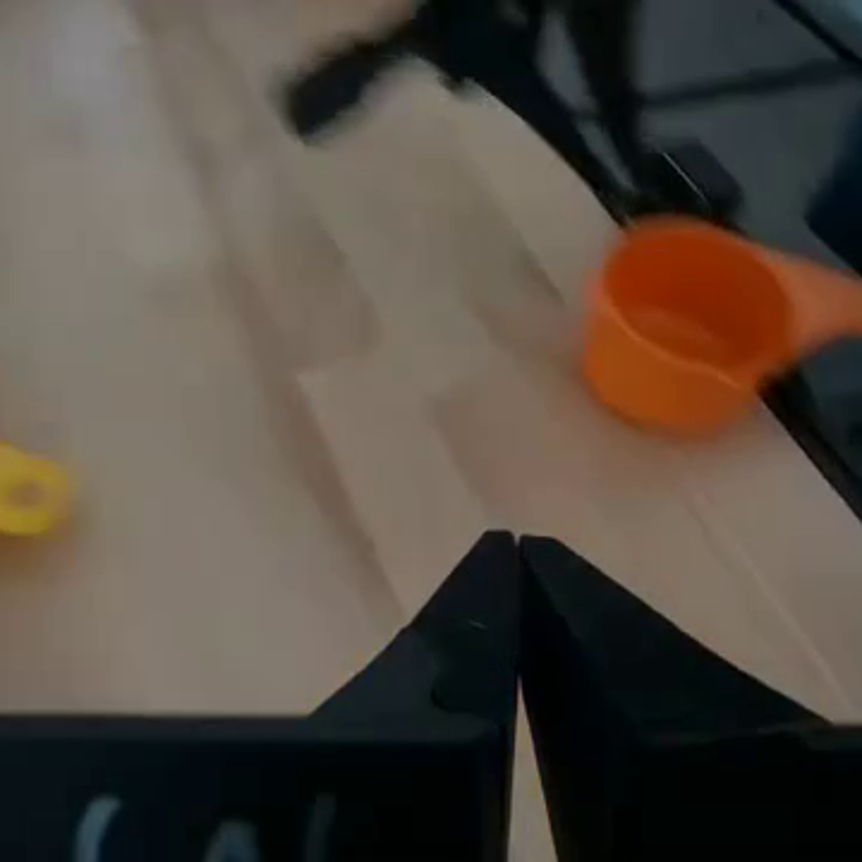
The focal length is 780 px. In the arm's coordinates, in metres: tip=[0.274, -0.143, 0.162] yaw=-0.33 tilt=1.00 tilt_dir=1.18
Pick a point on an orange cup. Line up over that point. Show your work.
Orange cup: at (714, 310)
Spot straight below the gripper: (435, 826)
Error right in the picture ~ 0.125 m
Error up in the picture ~ 0.216 m
Picture right, in the arm's axes = (cos(yaw), sin(yaw)) = (cos(-0.33), sin(-0.33)) = (0.946, -0.324)
Picture up, in the arm's axes = (-sin(yaw), cos(yaw)) = (0.324, 0.946)
Move = error right * picture right + error up * picture up = 0.125 * (0.946, -0.324) + 0.216 * (0.324, 0.946) = (0.188, 0.164) m
Target = tip + move = (0.274, -0.143) + (0.188, 0.164) = (0.462, 0.021) m
Length of the move = sqrt(0.188**2 + 0.164**2) = 0.249 m
Already lined up (within 0.02 m)? 0.249 >= 0.02, so no
